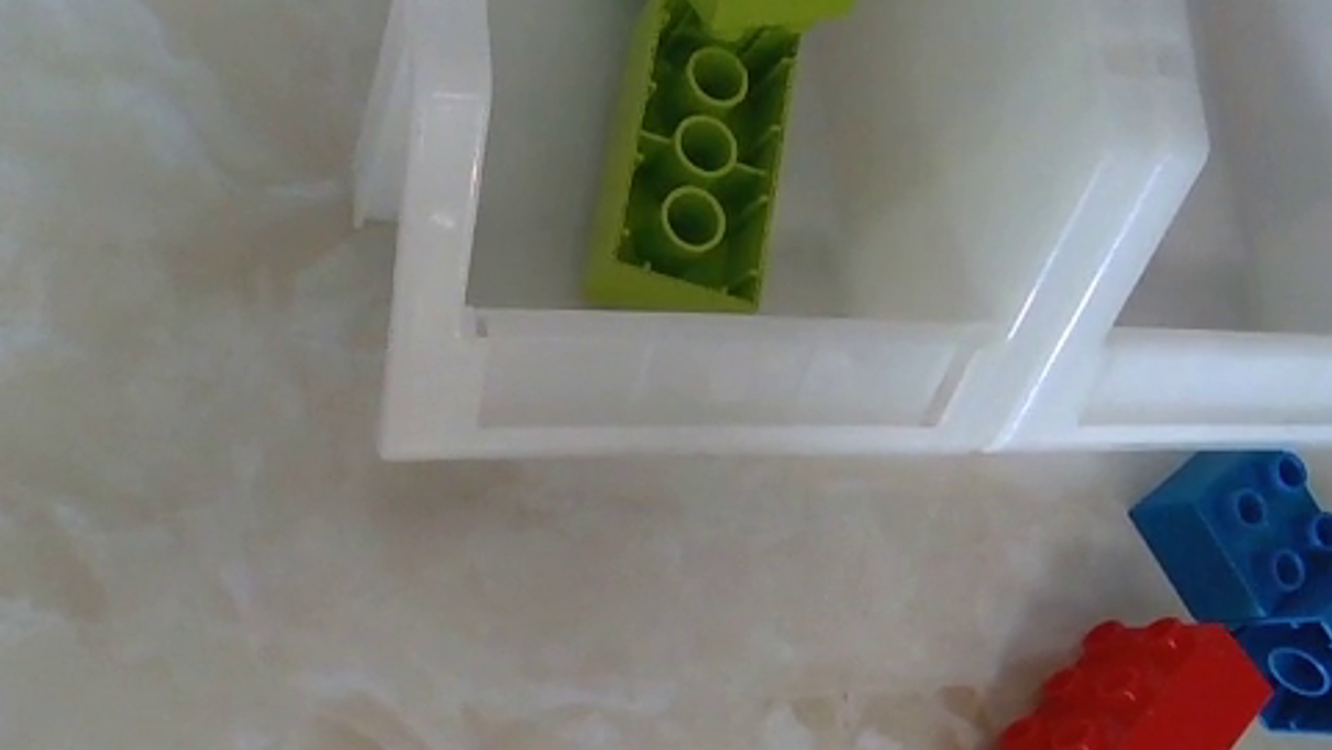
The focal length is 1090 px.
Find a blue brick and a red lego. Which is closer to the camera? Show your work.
Blue brick: pixel (1239, 532), depth ≈ 24.3 cm
Red lego: pixel (1134, 726), depth ≈ 21.4 cm
Compare the depths: 21.4 < 24.3
Answer: red lego
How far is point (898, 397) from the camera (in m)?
0.202
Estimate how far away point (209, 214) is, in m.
0.210
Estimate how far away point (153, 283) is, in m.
0.205
